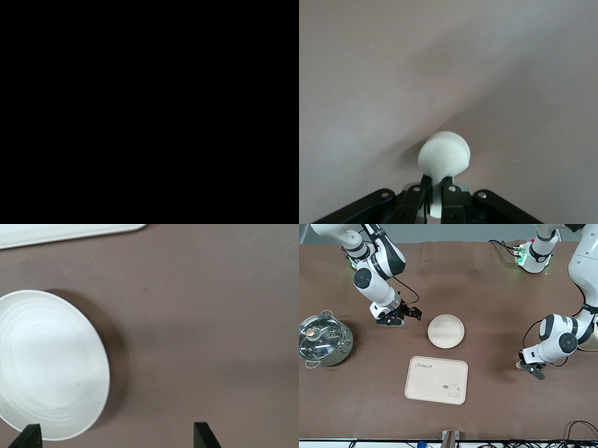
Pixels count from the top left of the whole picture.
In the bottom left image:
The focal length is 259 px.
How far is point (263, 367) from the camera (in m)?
0.27
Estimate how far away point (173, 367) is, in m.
0.30
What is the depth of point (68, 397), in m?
0.34
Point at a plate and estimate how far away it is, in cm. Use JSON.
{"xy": [40, 362], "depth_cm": 34.5}
